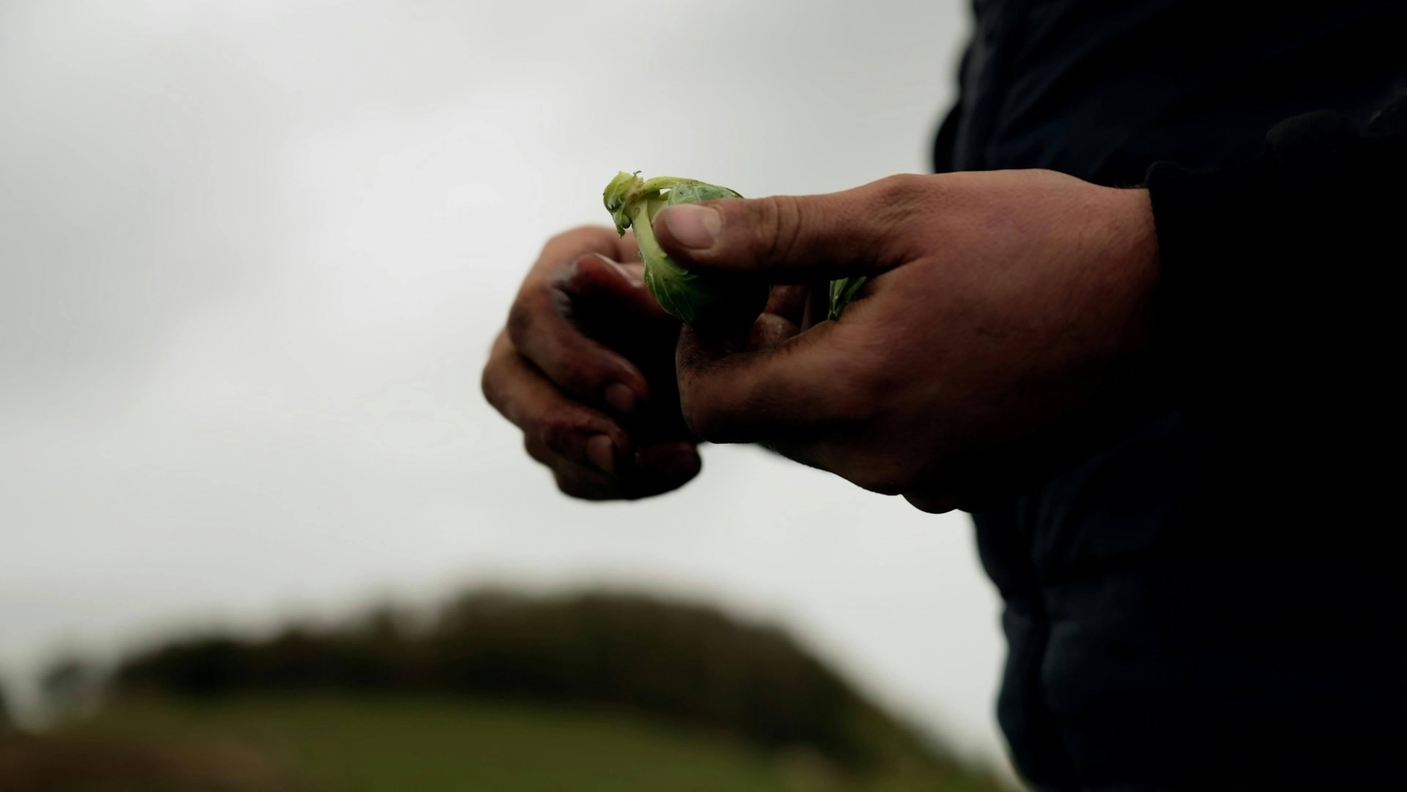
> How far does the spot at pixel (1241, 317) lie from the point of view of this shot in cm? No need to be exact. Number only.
23
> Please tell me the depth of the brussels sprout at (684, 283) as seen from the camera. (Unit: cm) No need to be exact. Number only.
26
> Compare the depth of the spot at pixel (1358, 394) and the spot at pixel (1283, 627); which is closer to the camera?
spot at pixel (1358, 394)
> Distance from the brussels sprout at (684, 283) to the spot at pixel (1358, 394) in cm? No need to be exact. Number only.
14
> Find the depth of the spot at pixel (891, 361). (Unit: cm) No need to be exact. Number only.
23
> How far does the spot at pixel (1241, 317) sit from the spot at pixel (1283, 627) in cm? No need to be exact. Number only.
9
